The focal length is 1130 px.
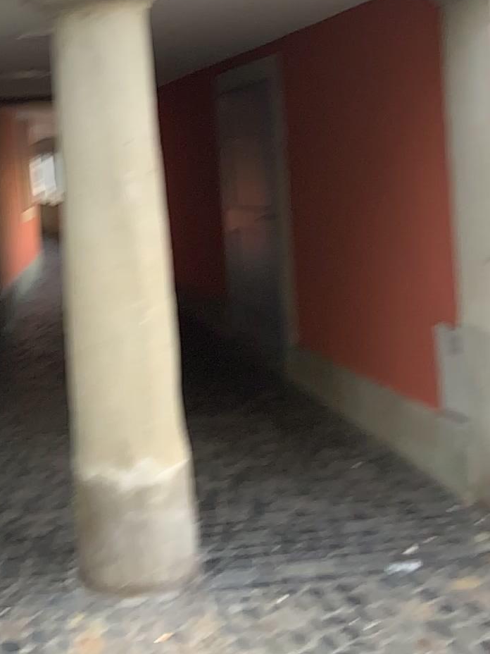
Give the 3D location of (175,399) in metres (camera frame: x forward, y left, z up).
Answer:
(4.24, 0.26, -0.27)

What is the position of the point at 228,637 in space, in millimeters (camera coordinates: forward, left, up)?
(3737, 57, -983)

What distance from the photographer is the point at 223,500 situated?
503 cm

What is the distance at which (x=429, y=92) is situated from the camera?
4685 mm

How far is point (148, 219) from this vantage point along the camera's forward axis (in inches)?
157

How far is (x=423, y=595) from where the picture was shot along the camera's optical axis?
13.1 feet

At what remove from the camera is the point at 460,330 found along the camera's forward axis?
15.2 feet

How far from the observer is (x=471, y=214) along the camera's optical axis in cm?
445

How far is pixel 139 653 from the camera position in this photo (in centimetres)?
364

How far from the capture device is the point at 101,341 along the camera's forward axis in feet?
13.1

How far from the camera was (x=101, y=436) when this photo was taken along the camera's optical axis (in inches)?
159
